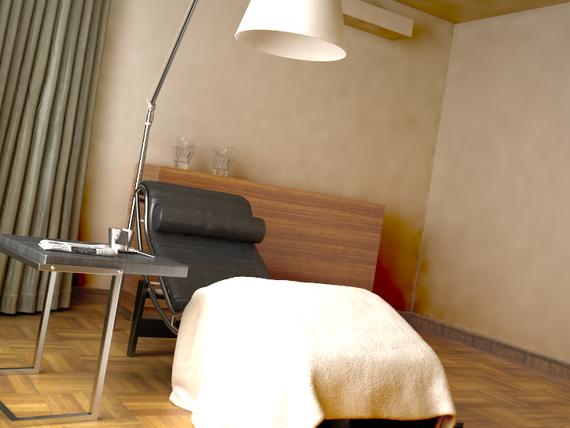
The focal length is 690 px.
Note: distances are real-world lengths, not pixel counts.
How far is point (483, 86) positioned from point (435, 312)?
1.78 metres

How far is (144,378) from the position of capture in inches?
113

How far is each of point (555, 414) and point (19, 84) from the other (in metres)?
3.05

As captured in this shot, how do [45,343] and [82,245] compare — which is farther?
[45,343]

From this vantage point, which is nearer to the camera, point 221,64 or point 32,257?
point 32,257

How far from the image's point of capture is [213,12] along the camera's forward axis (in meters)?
4.50

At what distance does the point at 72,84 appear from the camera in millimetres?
3733

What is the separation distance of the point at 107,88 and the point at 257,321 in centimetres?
246

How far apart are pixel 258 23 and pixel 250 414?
4.51ft

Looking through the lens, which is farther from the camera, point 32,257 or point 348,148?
point 348,148

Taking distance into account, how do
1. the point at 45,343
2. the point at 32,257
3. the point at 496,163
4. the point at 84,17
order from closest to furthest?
the point at 32,257, the point at 45,343, the point at 84,17, the point at 496,163

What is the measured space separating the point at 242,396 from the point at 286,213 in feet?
7.31

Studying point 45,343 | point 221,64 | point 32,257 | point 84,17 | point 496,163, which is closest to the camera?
point 32,257

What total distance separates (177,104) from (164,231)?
1.44m

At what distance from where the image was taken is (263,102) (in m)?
4.74

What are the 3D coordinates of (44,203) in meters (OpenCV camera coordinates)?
(-1.26, -0.06, 3.66)

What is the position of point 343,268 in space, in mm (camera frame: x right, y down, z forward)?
(396, 367, 4680)

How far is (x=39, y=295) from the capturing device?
3.73m

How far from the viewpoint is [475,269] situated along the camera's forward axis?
5084 millimetres

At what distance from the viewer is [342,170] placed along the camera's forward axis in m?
5.14

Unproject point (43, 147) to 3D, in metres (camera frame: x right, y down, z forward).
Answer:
(-1.24, -0.34, 3.57)

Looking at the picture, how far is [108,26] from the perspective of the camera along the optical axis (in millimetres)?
4158

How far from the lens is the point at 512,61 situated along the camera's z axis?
16.4 ft
